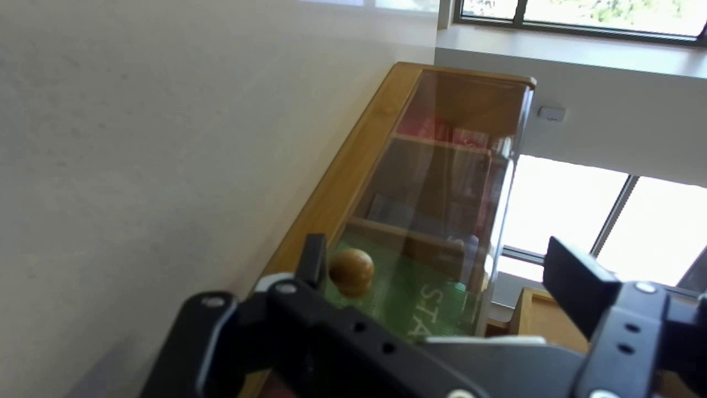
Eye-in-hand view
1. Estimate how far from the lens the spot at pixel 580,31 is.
2098 millimetres
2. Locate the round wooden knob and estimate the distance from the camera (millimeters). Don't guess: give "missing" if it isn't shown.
352,270, 180 millimetres
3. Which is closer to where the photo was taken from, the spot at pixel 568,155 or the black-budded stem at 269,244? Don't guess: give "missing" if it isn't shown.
missing
